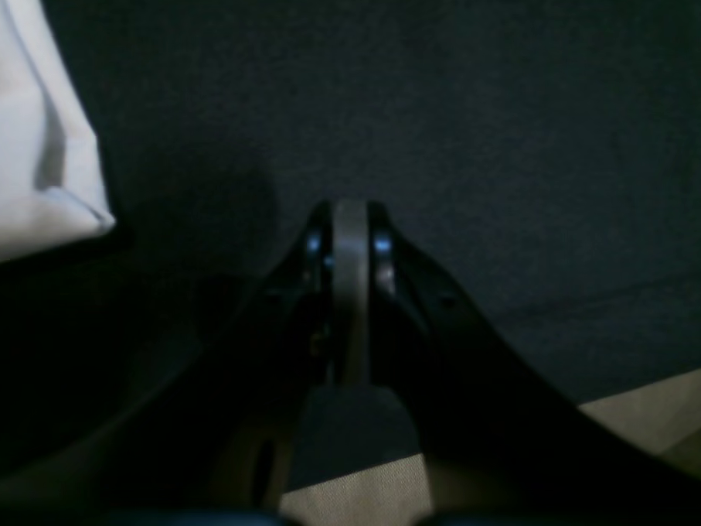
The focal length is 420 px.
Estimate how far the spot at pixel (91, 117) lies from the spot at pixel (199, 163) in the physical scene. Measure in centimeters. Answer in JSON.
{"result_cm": 3}
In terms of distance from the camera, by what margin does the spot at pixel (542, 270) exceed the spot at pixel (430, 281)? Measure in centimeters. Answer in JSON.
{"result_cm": 10}
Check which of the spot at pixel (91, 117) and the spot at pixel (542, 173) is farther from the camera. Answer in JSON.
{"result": "spot at pixel (542, 173)"}
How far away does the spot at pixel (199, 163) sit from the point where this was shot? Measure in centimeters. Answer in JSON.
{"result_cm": 14}
